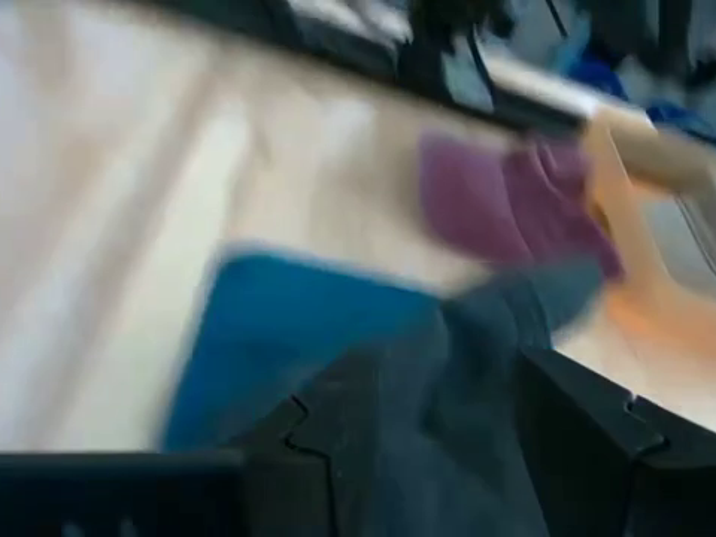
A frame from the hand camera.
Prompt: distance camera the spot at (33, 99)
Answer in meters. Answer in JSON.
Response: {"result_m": 0.352}

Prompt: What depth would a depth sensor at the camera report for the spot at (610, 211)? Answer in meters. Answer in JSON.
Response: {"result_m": 0.420}

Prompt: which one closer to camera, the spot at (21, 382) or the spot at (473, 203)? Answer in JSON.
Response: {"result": "spot at (21, 382)"}

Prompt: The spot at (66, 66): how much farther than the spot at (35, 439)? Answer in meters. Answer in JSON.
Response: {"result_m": 0.157}

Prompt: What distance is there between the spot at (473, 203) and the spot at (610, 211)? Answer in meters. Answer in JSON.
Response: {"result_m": 0.146}

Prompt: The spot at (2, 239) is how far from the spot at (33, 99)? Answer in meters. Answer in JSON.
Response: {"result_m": 0.127}

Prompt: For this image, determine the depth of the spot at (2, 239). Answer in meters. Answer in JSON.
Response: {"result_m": 0.281}

